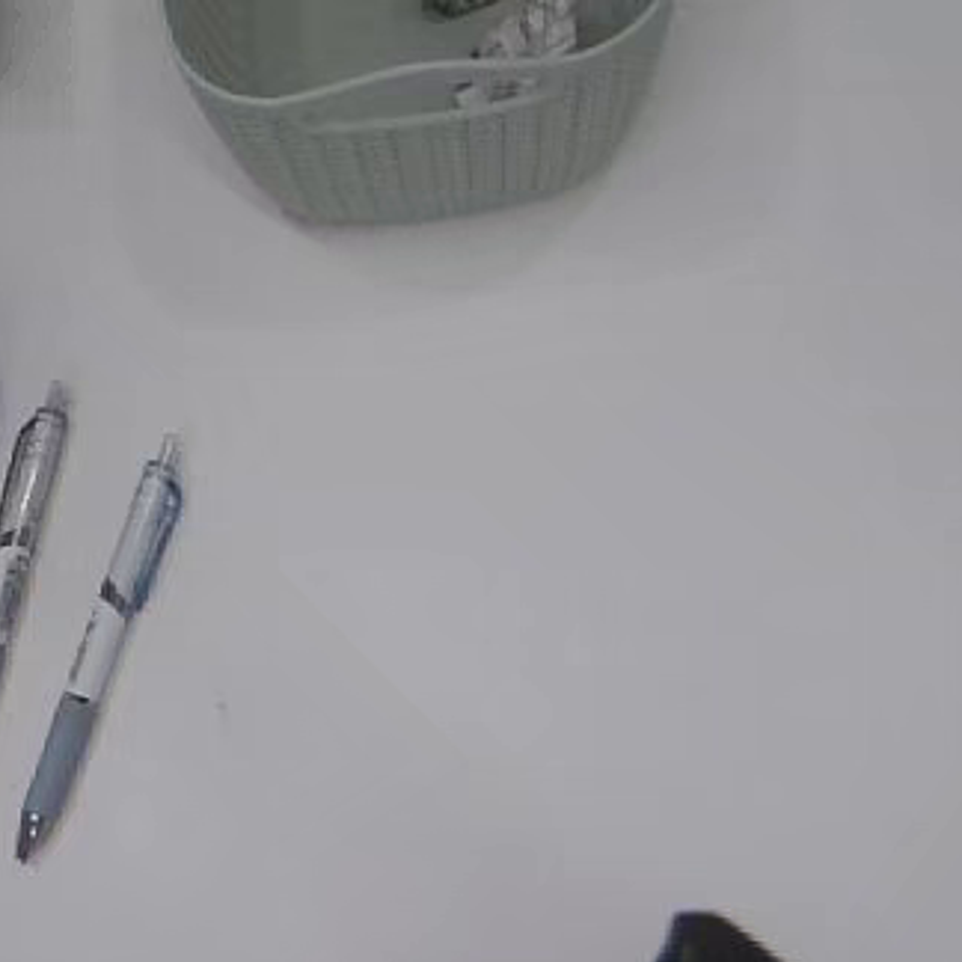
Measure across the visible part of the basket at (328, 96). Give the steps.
True span ≈ 13.1 cm
Edges: (206, 111), (633, 111)
Span in the image = 633 - 206 = 427 px
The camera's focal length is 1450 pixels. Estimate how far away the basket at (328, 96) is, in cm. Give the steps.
Distance from the camera = focal length × true span / span in the image = 1450 × 13.1 / 427 = 44.5 cm
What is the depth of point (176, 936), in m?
0.459
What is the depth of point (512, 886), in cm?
44.3
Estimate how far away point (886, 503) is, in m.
0.449
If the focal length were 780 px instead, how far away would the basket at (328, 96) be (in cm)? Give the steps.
Distance from the camera = focal length × true span / span in the image = 780 × 13.1 / 427 = 23.9 cm
